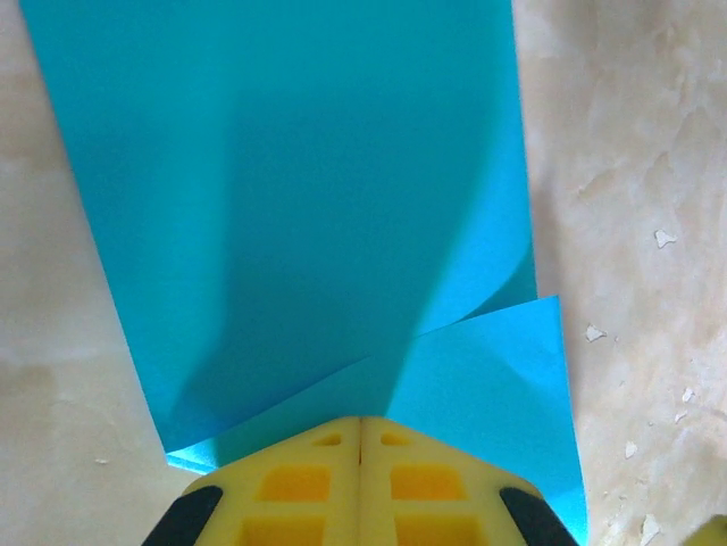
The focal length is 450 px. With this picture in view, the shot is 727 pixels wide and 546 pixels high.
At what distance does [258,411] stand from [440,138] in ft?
0.227

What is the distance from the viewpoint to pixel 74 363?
6.7 cm

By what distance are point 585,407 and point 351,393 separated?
0.093m

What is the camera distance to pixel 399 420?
0.100m

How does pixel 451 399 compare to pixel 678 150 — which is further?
pixel 678 150

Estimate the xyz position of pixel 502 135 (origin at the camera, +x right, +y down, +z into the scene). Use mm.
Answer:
(37, -35, 111)

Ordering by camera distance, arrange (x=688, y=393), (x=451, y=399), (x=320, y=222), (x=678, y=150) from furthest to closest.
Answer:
(x=688, y=393) → (x=678, y=150) → (x=451, y=399) → (x=320, y=222)

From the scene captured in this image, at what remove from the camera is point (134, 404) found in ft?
0.235

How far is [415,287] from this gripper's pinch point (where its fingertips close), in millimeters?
35

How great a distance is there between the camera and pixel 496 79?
10.8 centimetres

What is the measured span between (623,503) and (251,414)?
15.4 cm

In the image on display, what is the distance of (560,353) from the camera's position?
0.126 metres

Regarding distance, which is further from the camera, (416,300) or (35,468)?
(416,300)

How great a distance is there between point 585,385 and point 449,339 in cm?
6.7

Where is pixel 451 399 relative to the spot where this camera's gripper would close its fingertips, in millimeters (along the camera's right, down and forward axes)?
(22, -5, 13)

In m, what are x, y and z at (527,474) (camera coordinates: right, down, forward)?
(0.047, 0.055, 0.123)

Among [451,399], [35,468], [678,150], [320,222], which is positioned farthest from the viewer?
[678,150]

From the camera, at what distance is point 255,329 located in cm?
8.1

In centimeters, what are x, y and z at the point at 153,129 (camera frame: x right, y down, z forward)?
(-3.2, -2.3, 6.9)

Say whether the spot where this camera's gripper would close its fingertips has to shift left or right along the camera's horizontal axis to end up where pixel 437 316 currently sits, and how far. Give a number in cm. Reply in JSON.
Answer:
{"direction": "right", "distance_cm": 1.8}

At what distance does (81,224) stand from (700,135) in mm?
211

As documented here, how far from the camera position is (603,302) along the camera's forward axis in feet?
0.473

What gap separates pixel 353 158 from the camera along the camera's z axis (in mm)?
89

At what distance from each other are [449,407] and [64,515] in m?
0.078

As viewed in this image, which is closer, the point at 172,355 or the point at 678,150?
the point at 172,355

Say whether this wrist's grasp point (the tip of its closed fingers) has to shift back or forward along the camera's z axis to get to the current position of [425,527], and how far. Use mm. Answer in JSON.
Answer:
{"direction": "back", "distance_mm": 35}

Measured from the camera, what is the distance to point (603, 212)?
5.51 inches
